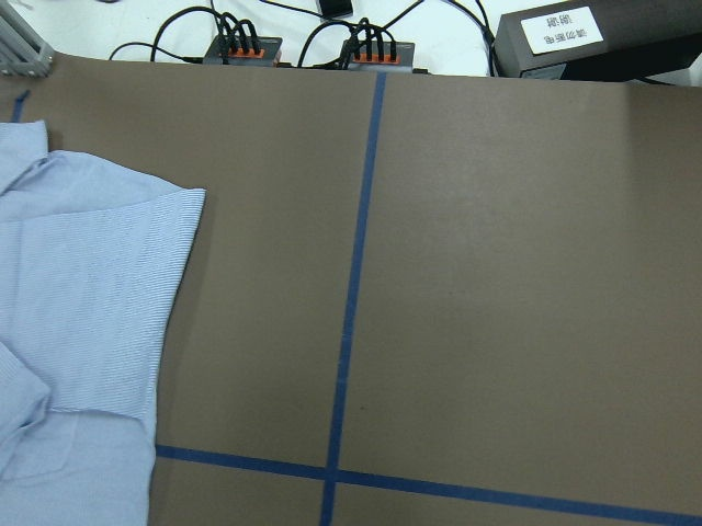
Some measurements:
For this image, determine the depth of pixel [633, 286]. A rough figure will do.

About 18 inches

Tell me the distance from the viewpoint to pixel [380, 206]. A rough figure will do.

About 20 inches

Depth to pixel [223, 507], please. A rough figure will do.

About 17 inches

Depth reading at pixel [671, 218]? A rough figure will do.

About 18 inches

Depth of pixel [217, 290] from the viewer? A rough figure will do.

About 19 inches

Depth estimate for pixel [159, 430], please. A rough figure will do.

About 18 inches

